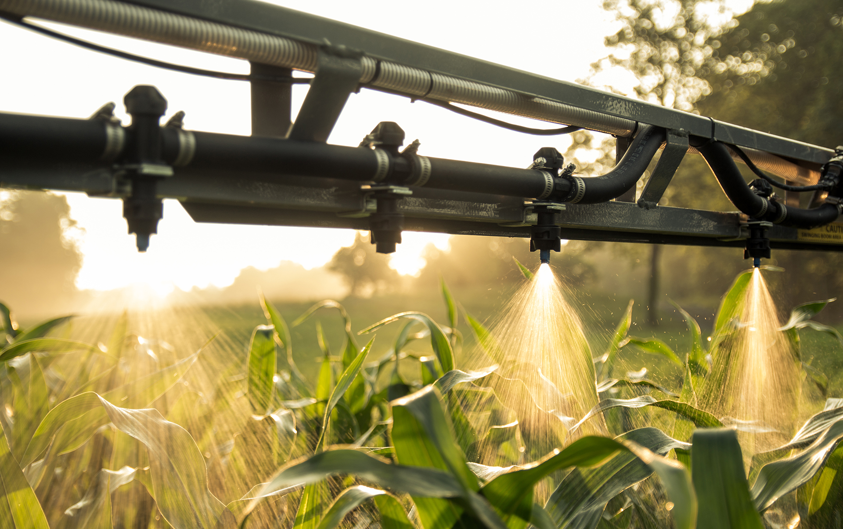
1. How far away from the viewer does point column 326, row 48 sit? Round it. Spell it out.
Fifty-two centimetres
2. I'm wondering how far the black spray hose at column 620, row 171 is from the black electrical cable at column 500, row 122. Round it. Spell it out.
Sixteen centimetres
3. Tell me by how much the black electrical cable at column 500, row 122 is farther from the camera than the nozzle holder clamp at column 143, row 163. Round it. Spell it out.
Twenty-seven centimetres
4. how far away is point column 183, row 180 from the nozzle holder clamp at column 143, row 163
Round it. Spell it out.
Four centimetres
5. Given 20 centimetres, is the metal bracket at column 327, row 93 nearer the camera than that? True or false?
False
